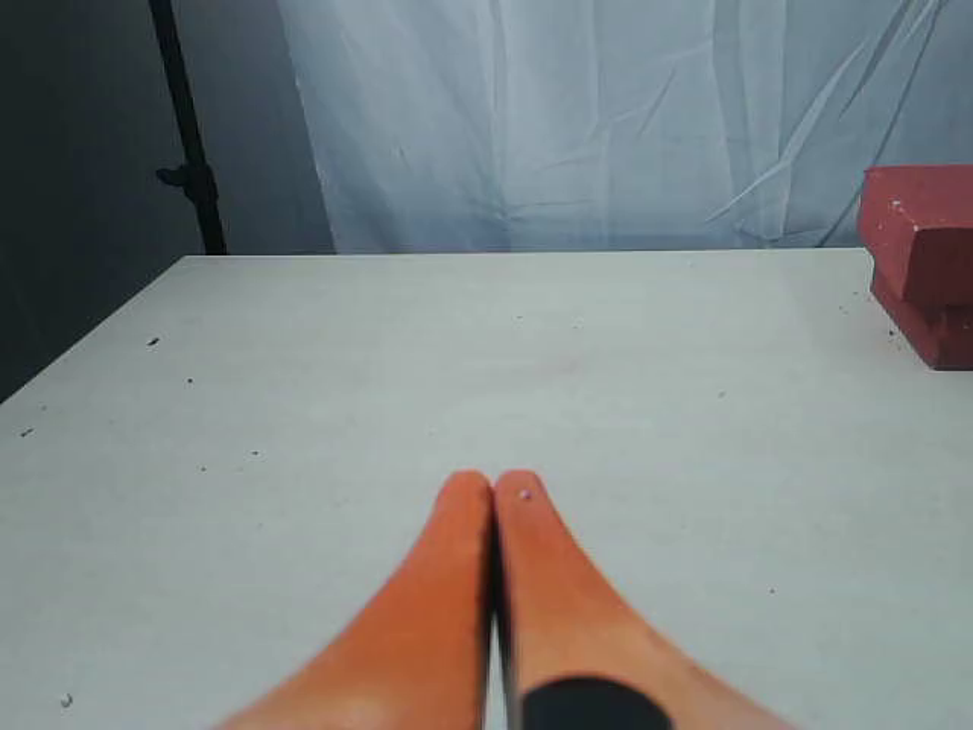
Query: Tell me whether the jaws would still fall short of the stacked bricks near (x=920, y=259) once pushed 80cm along their axis. Return a boolean.
Result: false
Query: how far left-right is the stacked bricks near (x=920, y=259) relative to the hand
Answer in cm. Count right as positive.
Result: +26.3
